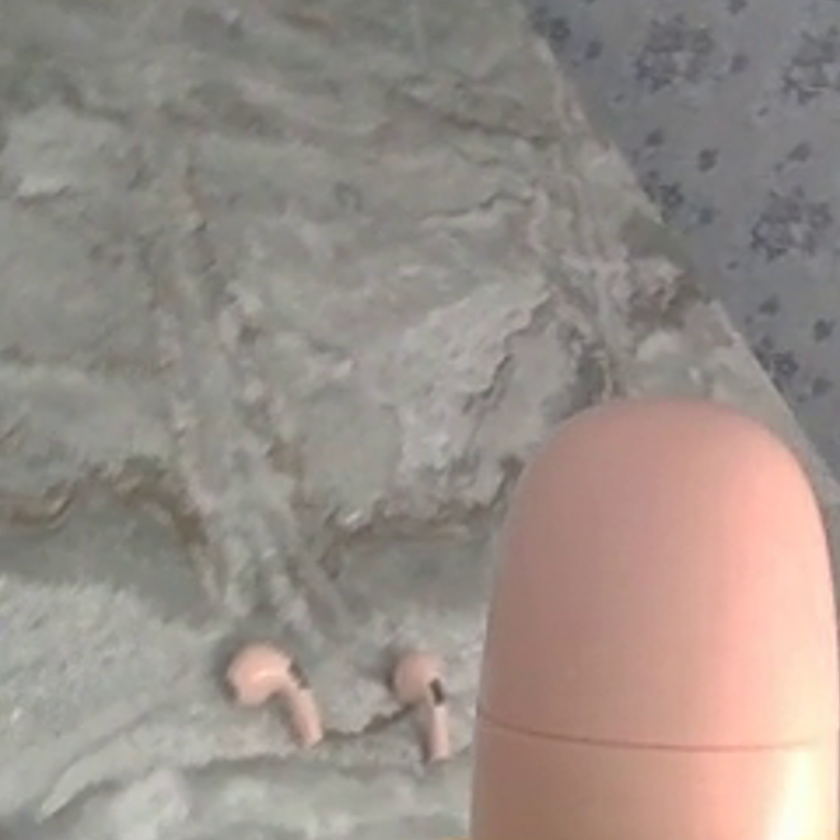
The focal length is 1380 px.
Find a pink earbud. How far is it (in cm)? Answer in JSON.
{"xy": [264, 677], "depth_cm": 36.1}
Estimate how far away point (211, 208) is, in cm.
45.7
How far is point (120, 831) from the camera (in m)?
0.320
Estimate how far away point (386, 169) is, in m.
0.548
